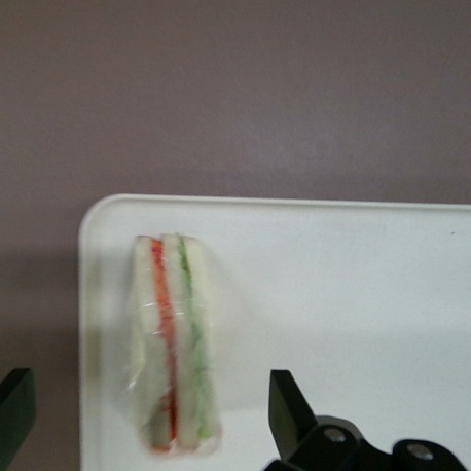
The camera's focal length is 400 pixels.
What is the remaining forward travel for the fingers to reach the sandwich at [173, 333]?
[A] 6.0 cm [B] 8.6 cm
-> [B]
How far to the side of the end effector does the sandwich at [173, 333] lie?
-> Right: 0.5 cm.
